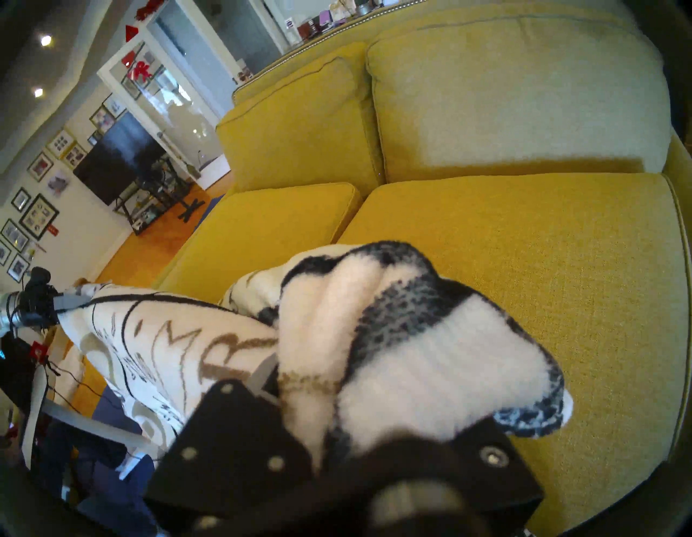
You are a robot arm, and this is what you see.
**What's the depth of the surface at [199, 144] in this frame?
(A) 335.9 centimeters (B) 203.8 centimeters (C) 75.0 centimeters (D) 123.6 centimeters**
(A) 335.9 centimeters

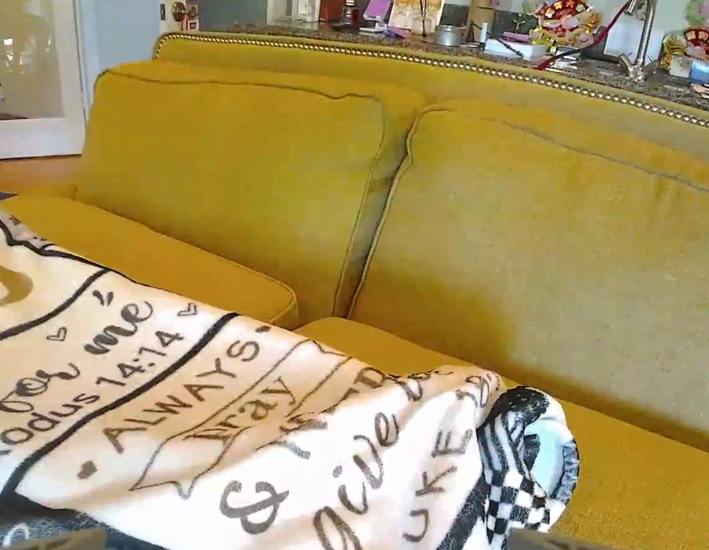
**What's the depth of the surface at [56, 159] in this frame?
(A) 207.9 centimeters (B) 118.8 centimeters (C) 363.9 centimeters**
(C) 363.9 centimeters

